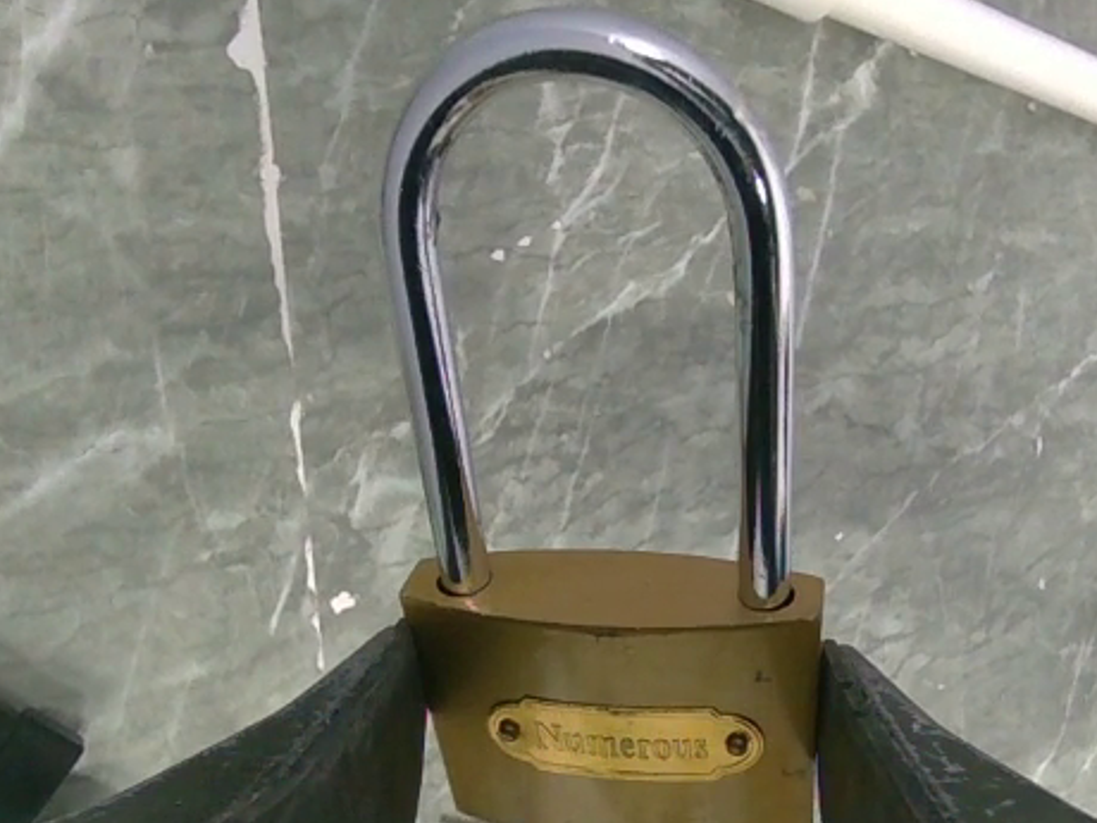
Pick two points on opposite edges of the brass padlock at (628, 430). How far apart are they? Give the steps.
Real size ≈ 4.5 cm
Edge pixels: (418, 440), (789, 423)
Apparent size = √((789 - 418)² + (440 - 423)²) = 371 px
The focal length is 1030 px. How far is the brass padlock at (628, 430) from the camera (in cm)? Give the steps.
Distance from the camera = focal length · real size / apparent size = 1030 · 4.5 / 371 = 12.5 cm
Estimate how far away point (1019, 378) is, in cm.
47.7
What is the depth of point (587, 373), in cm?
35.7
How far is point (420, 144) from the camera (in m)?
0.11
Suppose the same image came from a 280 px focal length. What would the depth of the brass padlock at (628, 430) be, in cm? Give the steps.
Distance from the camera = focal length · real size / apparent size = 280 · 4.5 / 371 = 3.4 cm
